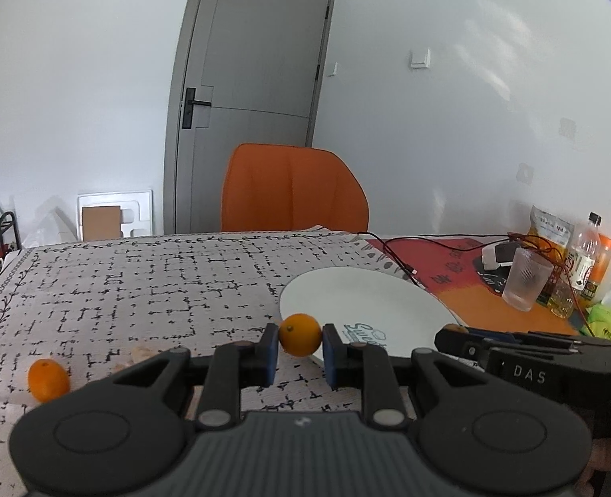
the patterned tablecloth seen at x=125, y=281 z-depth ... 34.5 centimeters
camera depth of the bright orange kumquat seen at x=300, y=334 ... 12.9 centimeters
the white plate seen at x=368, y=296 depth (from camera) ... 38.2 centimeters
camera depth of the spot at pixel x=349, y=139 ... 146.9 centimeters
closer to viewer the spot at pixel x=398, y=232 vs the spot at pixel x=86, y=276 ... the spot at pixel x=86, y=276
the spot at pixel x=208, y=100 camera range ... 145.5 centimeters
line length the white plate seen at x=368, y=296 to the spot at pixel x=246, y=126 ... 152.2 centimeters
